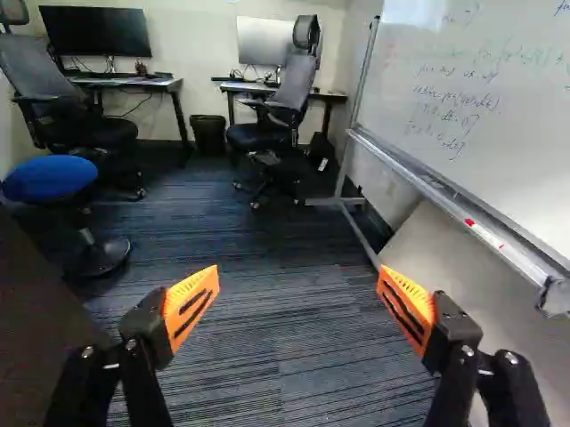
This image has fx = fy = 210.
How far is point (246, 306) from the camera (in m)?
1.114
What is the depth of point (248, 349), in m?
0.953
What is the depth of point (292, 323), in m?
1.064
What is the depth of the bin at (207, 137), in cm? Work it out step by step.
Physical size ≈ 46.0 cm
Edges: (207, 115), (207, 156)
Size in pixels = 156 − 115 = 41 px
Distance = focal length × physical size / size in pixels = 210 × 46.0 / 41 = 235.6 cm
